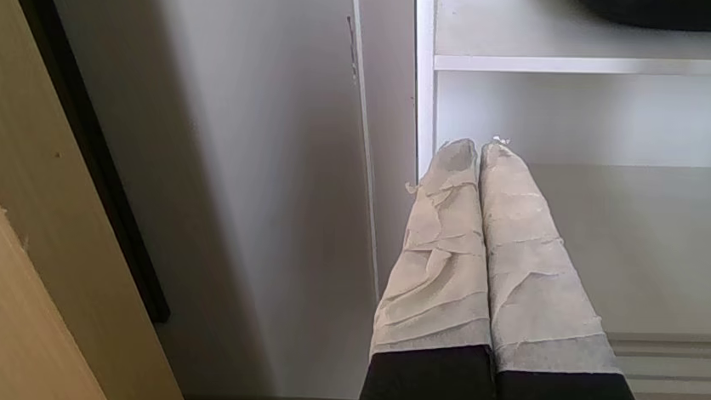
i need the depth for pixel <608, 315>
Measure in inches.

Approx. 33.8 inches

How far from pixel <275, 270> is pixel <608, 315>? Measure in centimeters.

Approx. 55.3 centimeters

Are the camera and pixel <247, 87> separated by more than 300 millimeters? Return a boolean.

True

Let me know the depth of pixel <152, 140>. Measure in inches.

Approx. 21.1 inches

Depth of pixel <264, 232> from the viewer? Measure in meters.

Approx. 0.603 meters

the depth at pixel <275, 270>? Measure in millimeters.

Approx. 640 millimeters

